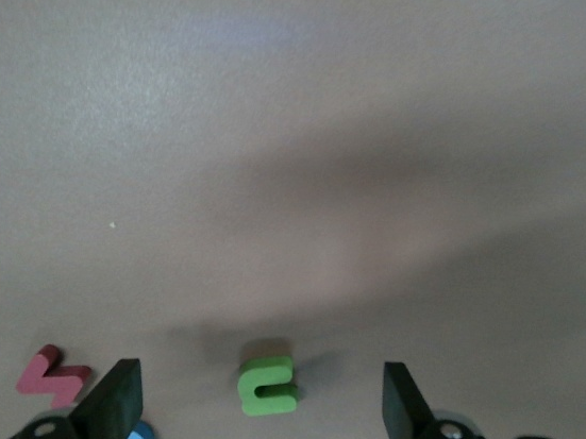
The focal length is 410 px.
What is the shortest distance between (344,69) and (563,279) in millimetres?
123

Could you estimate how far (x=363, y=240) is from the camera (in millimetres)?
166

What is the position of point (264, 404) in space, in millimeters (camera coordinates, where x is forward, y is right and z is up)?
(176, -12, -79)

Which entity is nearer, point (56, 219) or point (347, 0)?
point (347, 0)

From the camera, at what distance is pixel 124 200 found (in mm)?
164

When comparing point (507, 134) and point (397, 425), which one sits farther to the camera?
point (507, 134)

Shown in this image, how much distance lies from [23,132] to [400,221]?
0.152m

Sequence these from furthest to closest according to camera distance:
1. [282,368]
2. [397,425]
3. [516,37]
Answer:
[282,368] > [516,37] > [397,425]

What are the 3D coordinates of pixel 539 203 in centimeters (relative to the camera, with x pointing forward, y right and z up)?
(16.1, 9.7, 0.6)

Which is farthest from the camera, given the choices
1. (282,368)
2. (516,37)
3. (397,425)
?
(282,368)

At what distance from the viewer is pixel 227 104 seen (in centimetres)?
15.5

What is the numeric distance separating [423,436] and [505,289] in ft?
0.296

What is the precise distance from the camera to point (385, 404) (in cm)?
14.2

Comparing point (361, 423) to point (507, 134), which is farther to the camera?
point (361, 423)

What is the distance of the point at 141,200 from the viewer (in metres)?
0.164

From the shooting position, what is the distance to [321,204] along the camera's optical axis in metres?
0.163

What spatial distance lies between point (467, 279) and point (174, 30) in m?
0.150

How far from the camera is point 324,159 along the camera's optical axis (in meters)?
0.159

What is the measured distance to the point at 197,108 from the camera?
156mm

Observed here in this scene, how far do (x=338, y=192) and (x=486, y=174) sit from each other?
5.8 cm

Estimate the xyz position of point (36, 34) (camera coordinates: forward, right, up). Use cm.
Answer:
(15.1, -9.5, 6.9)

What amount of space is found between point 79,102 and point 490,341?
0.194m

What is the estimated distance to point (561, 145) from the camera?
15.6 centimetres
